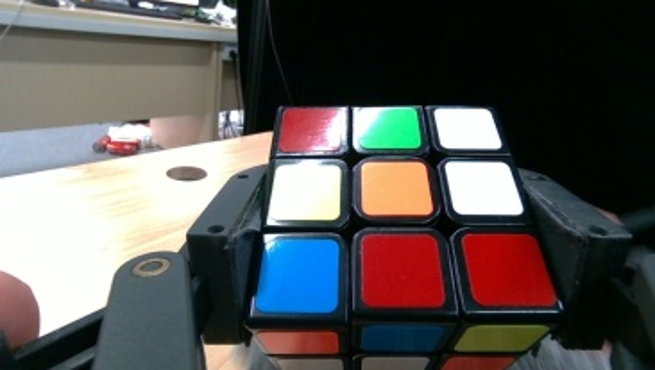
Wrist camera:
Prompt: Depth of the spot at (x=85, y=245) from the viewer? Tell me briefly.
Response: In this image, the depth of the spot at (x=85, y=245) is roughly 338 millimeters.

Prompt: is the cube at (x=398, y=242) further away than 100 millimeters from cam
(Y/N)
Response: N.

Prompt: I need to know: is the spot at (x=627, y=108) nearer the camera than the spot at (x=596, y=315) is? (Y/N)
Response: N.

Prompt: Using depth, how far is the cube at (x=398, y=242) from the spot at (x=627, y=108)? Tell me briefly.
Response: The distance of the cube at (x=398, y=242) from the spot at (x=627, y=108) is about 1126 millimeters.

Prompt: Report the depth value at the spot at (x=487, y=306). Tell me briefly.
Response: The spot at (x=487, y=306) sits 74 millimeters from the camera.

